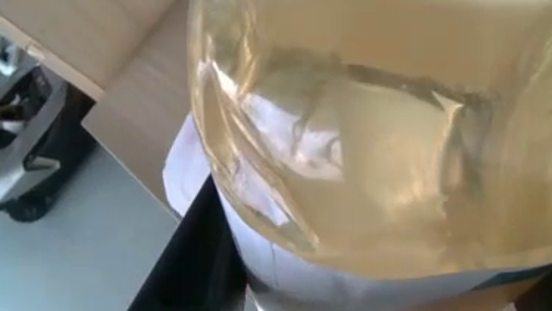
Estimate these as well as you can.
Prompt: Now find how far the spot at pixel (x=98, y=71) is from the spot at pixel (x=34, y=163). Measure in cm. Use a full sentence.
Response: The spot at pixel (x=98, y=71) lies at a distance from the spot at pixel (x=34, y=163) of about 119.3 cm.

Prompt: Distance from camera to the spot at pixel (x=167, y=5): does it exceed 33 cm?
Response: yes

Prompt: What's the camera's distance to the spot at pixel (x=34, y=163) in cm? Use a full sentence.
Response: The spot at pixel (x=34, y=163) sits 181.7 cm from the camera.

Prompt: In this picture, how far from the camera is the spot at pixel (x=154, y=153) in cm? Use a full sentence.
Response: The distance between the lens and the spot at pixel (x=154, y=153) is 67.5 cm.

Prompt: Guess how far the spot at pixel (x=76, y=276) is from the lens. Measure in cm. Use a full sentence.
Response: The range from the camera to the spot at pixel (x=76, y=276) is 169.8 cm.

